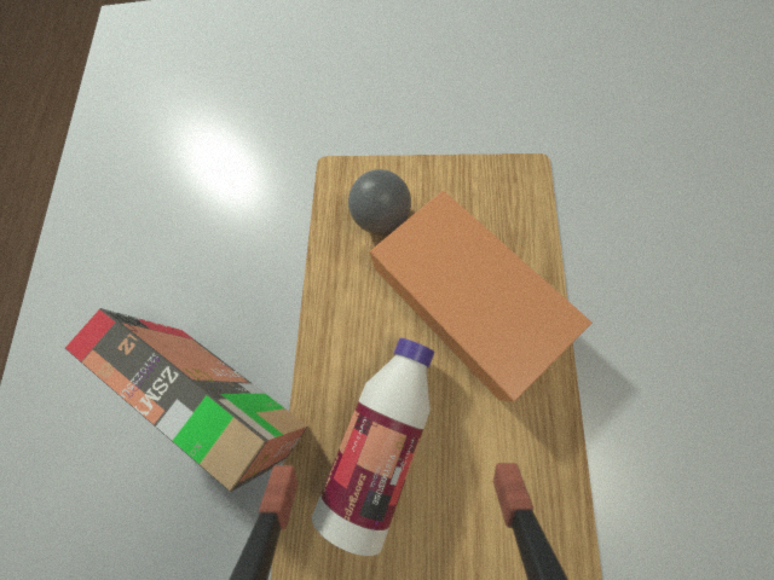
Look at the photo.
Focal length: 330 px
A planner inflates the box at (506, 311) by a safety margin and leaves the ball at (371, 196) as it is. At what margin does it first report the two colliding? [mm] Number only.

7

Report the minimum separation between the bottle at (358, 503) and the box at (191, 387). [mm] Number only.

34

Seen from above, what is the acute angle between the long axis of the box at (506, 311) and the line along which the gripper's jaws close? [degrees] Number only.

49

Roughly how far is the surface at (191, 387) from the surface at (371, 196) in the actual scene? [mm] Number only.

187

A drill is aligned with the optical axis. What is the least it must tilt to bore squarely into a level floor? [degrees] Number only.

17

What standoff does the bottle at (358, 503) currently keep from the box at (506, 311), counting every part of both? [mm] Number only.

15

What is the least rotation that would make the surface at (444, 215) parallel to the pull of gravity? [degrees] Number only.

90

